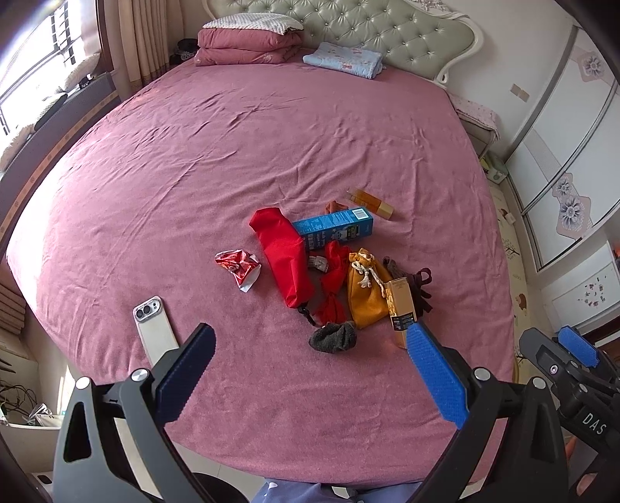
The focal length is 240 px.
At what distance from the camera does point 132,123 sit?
0.707 meters

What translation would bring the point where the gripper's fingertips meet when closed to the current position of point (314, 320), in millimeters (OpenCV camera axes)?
(6, 75, 286)

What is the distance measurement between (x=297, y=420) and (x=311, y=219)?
14.63 inches

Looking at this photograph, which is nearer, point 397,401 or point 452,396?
point 452,396

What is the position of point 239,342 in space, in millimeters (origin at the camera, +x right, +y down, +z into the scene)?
(-125, 146, 386)

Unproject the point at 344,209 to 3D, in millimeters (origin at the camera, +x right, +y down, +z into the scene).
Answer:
(72, -108, 506)

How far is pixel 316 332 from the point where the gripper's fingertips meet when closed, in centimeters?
26.0

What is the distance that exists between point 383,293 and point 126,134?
3.630 feet

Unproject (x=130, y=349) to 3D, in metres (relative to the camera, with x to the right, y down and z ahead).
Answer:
(-0.351, 0.176, 0.341)

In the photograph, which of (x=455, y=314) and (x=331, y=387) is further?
(x=455, y=314)

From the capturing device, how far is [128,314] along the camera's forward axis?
37.2 cm

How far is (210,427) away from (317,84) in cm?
130.8

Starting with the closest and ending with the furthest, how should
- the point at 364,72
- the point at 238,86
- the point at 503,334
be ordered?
the point at 503,334, the point at 238,86, the point at 364,72

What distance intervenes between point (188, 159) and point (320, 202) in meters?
0.414

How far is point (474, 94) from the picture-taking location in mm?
1256

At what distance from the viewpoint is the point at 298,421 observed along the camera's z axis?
1.076ft

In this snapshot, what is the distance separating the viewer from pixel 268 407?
33.6 cm

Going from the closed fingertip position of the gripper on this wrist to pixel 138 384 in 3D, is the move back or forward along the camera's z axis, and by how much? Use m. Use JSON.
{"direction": "back", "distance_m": 0.071}

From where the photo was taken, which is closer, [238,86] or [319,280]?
[319,280]

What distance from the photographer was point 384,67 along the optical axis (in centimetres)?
122.4

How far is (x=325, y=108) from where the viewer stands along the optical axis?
792mm

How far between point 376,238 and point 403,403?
0.351 m

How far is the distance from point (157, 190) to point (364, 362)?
2.094 ft

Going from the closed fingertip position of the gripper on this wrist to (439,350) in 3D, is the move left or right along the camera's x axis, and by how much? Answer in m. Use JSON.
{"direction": "right", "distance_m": 0.054}

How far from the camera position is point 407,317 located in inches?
15.18

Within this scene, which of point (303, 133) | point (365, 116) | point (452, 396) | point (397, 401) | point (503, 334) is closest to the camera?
point (452, 396)

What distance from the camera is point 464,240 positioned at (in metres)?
0.550
